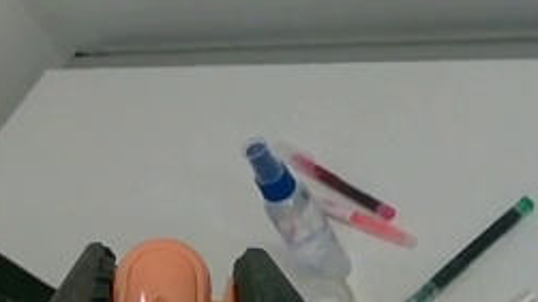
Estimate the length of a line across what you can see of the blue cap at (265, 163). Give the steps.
Real size: about 4.1 cm
Edge pixels: (255, 142), (284, 200)
Size in pixels = sqrt((284 - 255)^2 + (200 - 142)^2) = 65 px
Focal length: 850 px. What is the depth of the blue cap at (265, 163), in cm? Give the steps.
Depth = focal length * real size / size in pixels = 850 * 4.1 / 65 = 53.6 cm
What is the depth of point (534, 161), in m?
0.57
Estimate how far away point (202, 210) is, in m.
0.70
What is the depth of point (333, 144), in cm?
67.9
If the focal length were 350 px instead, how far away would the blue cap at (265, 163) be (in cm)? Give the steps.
Depth = focal length * real size / size in pixels = 350 * 4.1 / 65 = 22.1 cm
